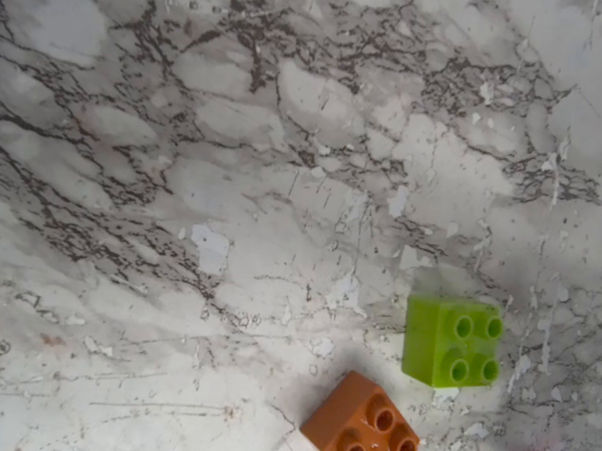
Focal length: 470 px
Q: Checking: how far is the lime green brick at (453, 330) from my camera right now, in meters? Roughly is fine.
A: 0.18 meters
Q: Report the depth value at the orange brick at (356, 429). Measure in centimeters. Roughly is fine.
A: 18 centimeters
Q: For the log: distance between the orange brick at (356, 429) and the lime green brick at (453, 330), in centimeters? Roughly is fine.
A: 5 centimeters
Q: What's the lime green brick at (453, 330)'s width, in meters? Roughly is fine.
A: 0.04 meters
